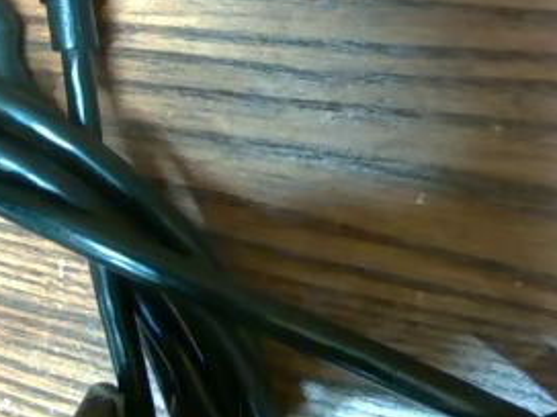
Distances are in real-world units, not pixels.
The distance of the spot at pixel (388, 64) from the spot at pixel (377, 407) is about 2.0 inches.
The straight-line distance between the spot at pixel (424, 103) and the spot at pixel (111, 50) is 1.7 inches.
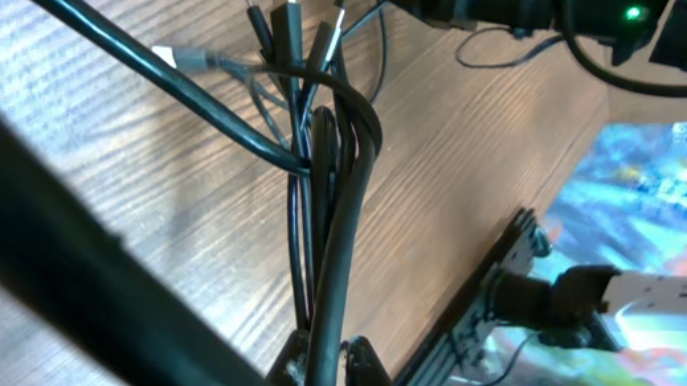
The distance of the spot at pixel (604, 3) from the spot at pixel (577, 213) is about 36.0 inches.
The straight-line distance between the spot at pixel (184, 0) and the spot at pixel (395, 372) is 15.9 inches.
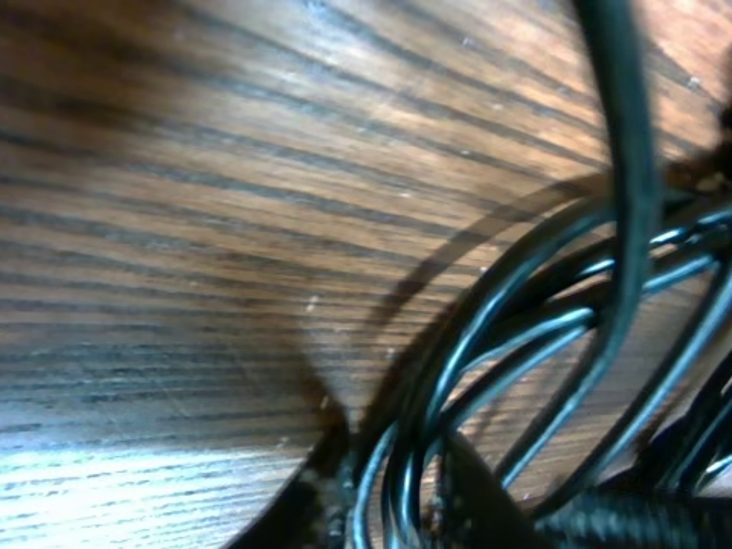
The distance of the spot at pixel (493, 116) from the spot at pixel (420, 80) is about 0.5 inches.
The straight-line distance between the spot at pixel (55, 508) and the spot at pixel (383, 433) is 2.1 inches.
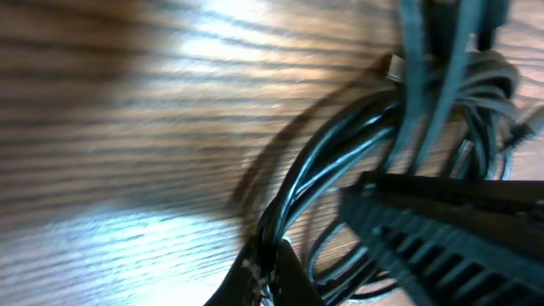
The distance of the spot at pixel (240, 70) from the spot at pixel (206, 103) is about 0.5 inches.
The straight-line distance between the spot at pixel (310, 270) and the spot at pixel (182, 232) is 2.9 inches.
